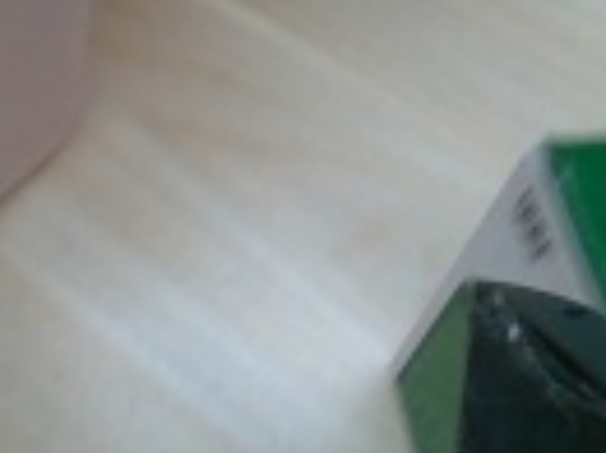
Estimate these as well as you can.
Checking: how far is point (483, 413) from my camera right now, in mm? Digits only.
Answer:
96
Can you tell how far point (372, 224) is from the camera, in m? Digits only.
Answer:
0.242
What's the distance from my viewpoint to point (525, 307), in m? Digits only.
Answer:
0.098
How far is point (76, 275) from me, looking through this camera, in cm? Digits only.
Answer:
21.8
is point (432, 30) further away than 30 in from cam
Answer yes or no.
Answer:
no
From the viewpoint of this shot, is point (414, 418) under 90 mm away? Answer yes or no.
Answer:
no
